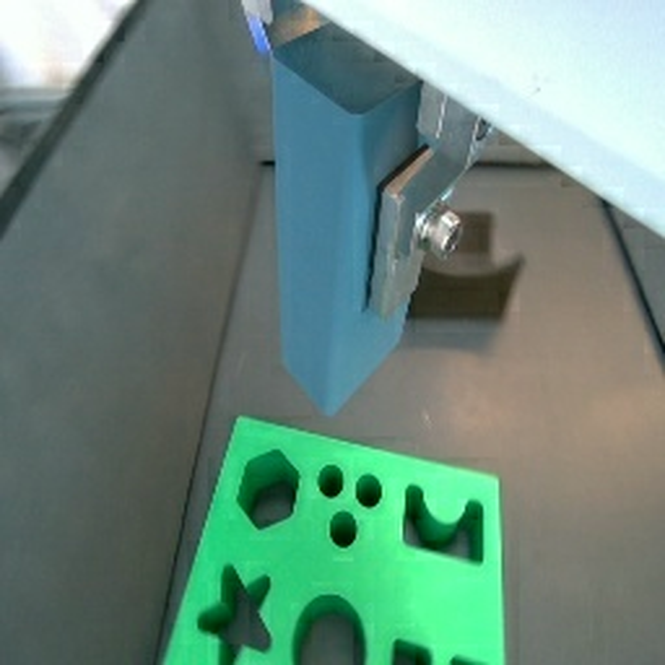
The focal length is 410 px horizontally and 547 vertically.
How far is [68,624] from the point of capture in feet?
0.95

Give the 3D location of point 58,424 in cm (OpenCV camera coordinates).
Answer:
(-21.1, 5.3, 31.9)

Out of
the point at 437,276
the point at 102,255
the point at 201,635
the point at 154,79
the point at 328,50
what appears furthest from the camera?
the point at 154,79

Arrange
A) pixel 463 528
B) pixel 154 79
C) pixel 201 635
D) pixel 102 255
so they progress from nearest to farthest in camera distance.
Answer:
pixel 201 635
pixel 463 528
pixel 102 255
pixel 154 79

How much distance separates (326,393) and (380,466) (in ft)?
0.65

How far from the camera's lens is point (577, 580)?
13.40 inches

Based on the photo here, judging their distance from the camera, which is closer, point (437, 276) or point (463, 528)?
point (463, 528)

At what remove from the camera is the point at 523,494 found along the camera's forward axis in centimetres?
37.7

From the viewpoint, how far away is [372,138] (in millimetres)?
103

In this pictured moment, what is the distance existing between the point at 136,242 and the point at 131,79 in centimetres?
16.7

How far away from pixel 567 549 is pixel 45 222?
1.669 feet

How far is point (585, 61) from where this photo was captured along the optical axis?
0.202 ft

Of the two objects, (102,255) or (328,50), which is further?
(102,255)

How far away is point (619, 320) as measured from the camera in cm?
46.6

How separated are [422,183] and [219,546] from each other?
28.0 centimetres

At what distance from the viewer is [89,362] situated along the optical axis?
0.35m

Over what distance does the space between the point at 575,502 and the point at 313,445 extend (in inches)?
9.67

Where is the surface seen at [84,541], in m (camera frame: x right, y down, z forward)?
(-0.185, 0.119, 0.310)

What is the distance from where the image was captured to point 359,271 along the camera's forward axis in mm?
131

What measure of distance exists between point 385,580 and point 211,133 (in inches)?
18.70

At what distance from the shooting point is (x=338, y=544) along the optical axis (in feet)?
1.14

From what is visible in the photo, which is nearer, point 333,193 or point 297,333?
point 333,193

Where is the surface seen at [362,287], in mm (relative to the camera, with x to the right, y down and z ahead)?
(13, -12, 138)
